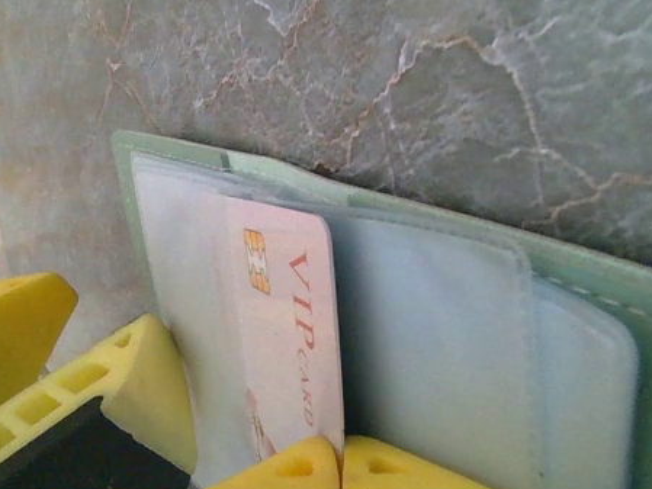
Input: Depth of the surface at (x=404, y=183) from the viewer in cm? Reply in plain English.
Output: Maybe 8.3 centimetres.
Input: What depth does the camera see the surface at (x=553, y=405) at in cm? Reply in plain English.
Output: The surface at (x=553, y=405) sits about 6.5 centimetres away.
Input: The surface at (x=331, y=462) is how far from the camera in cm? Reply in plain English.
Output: That's 8.1 centimetres.
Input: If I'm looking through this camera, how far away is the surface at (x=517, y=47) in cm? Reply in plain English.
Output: Its depth is about 6.3 centimetres.
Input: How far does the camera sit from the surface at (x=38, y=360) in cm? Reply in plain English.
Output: I'd say 20.5 centimetres.
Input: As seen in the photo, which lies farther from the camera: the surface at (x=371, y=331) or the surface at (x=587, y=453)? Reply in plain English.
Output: The surface at (x=371, y=331), by depth.
